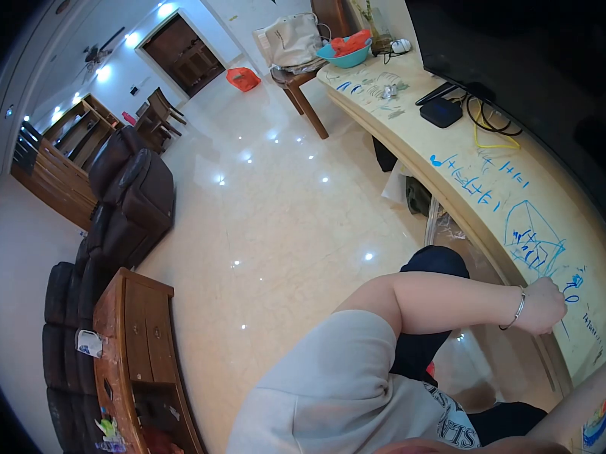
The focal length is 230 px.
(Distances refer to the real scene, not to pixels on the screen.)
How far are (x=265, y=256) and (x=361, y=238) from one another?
49.2cm

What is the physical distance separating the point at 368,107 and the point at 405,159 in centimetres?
20.6

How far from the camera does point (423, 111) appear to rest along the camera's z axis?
0.51 metres

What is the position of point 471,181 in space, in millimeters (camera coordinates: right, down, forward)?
(356, -101, 395)

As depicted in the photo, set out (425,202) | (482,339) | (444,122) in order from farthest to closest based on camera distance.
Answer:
(425,202) > (482,339) > (444,122)

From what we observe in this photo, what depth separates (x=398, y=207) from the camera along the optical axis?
3.051 ft

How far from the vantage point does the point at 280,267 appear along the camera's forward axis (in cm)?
108.6

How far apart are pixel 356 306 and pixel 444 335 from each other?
0.25m

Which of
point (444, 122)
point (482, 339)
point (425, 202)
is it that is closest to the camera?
point (444, 122)

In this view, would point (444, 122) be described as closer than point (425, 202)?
Yes

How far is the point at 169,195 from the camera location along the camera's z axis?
1870 millimetres

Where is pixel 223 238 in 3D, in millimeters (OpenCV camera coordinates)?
(-491, 68, 1381)

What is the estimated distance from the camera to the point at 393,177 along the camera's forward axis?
2.919 ft

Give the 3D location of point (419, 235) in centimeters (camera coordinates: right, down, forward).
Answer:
(45.8, 3.4, 83.5)

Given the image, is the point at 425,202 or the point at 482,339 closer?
the point at 482,339

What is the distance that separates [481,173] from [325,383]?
1.646 ft

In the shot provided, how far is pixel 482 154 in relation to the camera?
1.305 feet

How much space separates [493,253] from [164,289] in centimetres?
177.8

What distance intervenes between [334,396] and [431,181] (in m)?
0.58

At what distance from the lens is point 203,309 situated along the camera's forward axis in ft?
3.96

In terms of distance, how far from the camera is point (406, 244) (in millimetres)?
846

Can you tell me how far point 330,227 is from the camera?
1.06m
